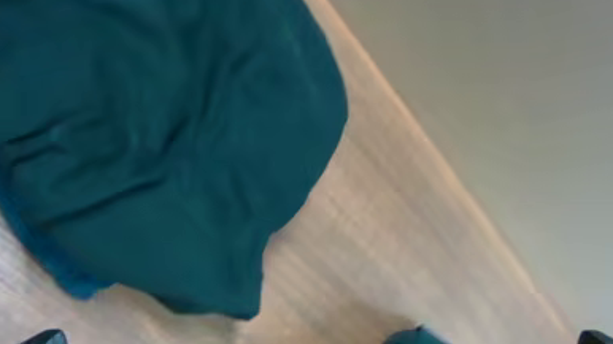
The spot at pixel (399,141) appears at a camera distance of 59.3 centimeters.
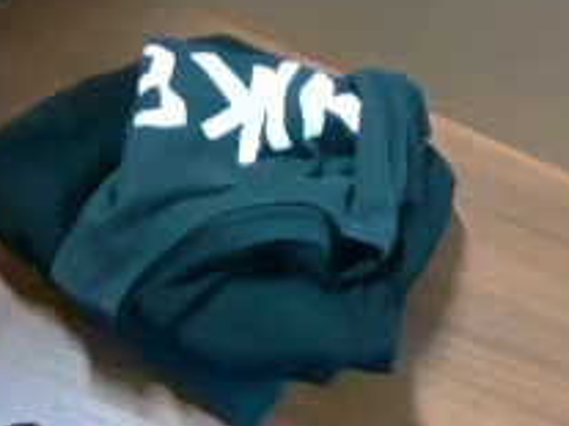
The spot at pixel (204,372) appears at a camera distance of 62.9 centimeters.
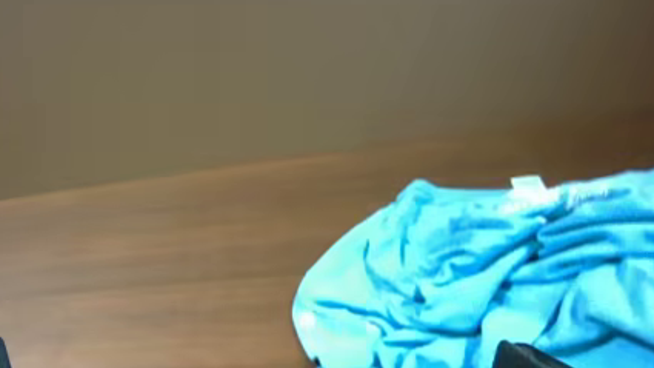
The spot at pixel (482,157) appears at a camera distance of 56.0 centimeters.
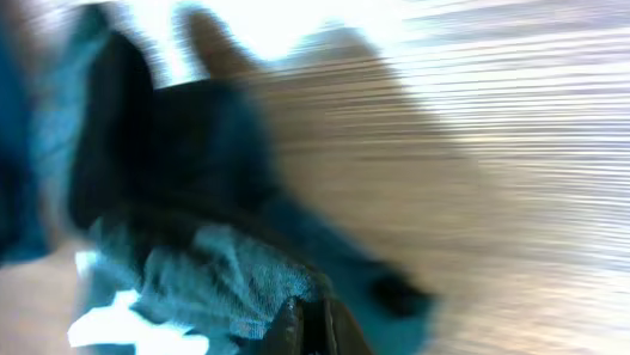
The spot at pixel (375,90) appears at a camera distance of 18.7 centimeters.
